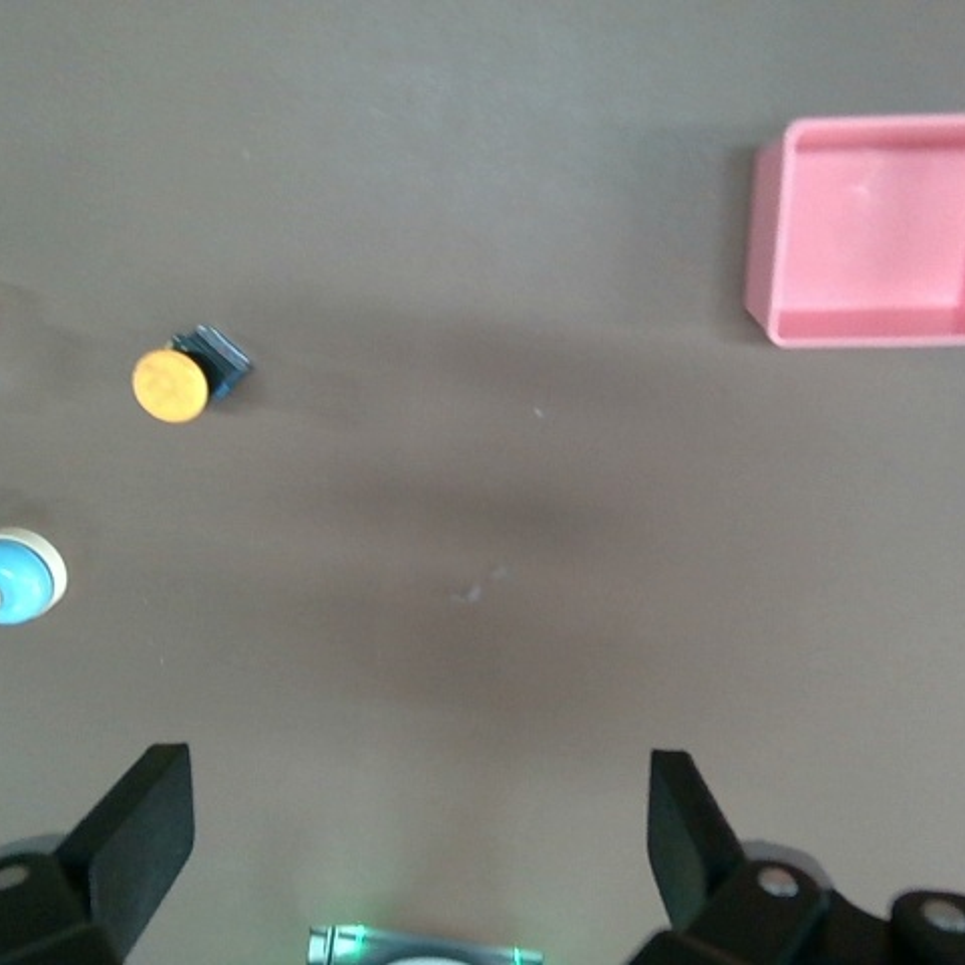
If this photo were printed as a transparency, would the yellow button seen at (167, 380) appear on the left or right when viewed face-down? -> right
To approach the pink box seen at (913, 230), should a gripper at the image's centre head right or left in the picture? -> right
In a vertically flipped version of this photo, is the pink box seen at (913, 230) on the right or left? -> right
